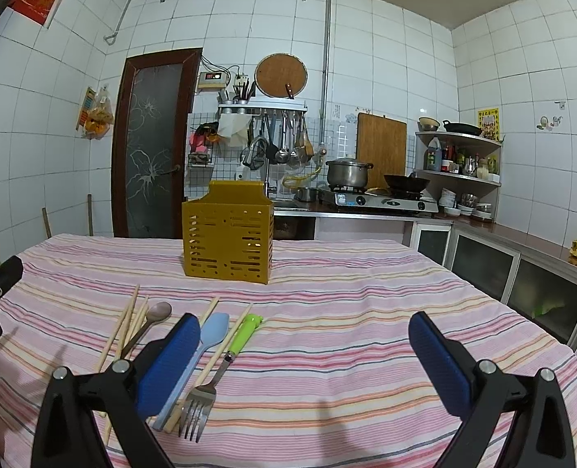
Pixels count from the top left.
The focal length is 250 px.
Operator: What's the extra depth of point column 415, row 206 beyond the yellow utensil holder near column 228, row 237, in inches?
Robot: approximately 37.9 inches
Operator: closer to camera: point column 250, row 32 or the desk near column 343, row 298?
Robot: the desk near column 343, row 298
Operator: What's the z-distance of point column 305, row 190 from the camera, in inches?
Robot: approximately 65.8 inches
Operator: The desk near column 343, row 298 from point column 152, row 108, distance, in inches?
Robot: approximately 73.8 inches
